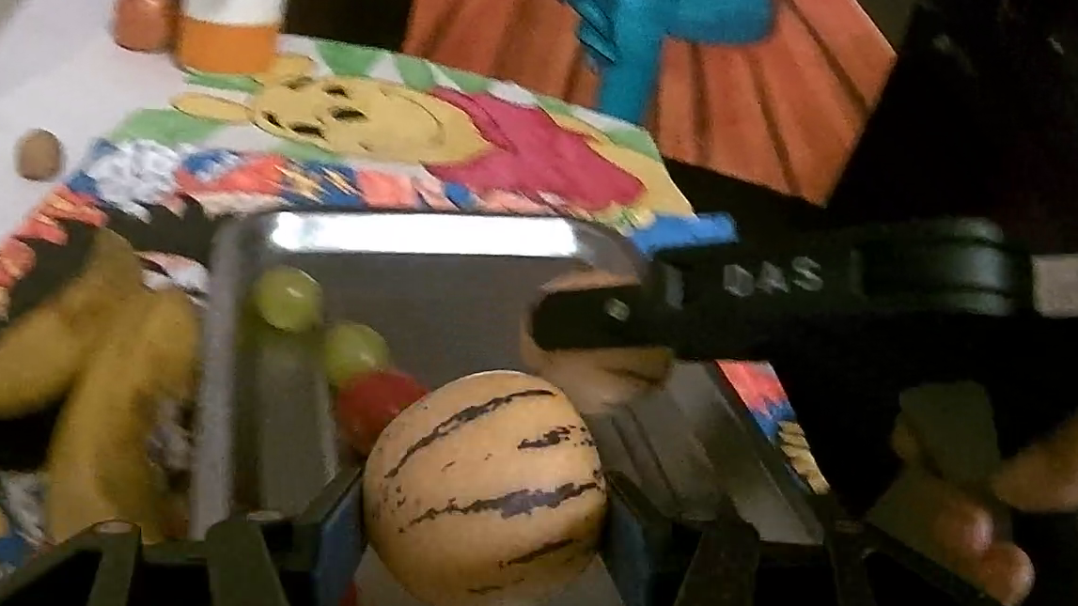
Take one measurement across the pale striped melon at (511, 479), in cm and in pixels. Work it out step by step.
Real size ≈ 4.6 cm
Edges: (386, 568), (587, 426)
Size in the image = √((587 − 386)² + (568 − 426)²) = 246 px
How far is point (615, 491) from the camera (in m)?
0.125
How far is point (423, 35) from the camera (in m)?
0.754
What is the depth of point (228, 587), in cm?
7.9
